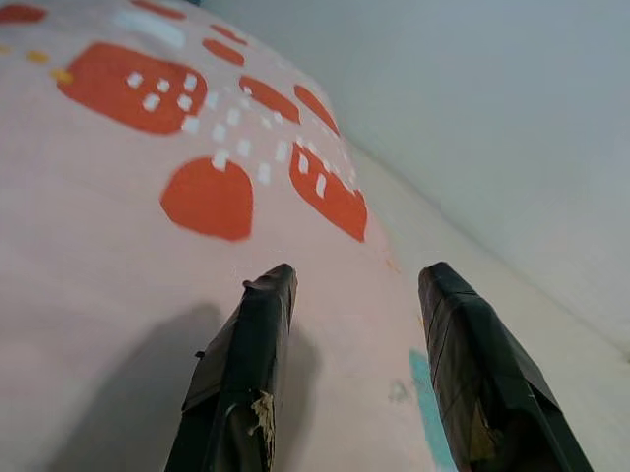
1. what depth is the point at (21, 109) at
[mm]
143 mm
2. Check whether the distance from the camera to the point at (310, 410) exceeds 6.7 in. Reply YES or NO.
NO
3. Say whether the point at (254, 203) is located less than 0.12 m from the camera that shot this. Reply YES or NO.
NO
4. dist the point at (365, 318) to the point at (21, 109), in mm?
157 mm
